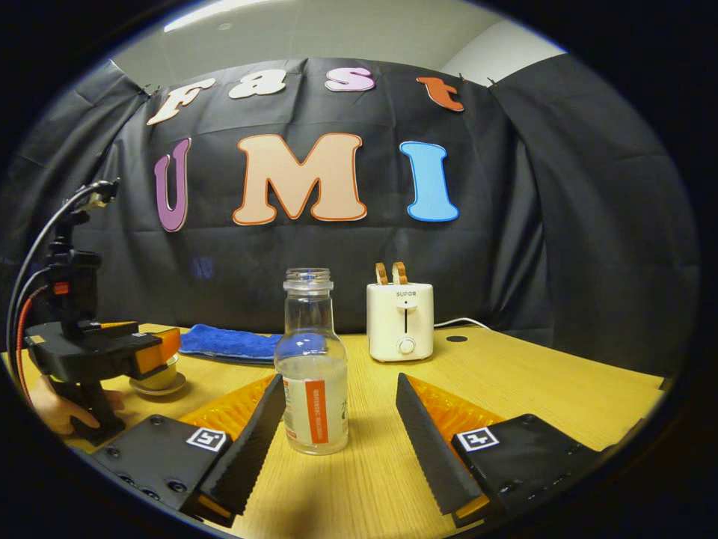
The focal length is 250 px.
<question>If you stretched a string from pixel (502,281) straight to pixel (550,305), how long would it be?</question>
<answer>24.2 centimetres</answer>
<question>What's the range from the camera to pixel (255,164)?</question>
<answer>58.8 centimetres</answer>
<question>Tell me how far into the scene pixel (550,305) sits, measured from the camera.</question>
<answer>64.8 centimetres</answer>
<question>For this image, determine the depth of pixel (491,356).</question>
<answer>40.6 centimetres</answer>
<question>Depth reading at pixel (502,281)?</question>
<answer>67.2 centimetres</answer>
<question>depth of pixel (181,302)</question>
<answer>58.9 centimetres</answer>
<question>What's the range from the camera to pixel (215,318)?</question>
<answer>60.5 centimetres</answer>
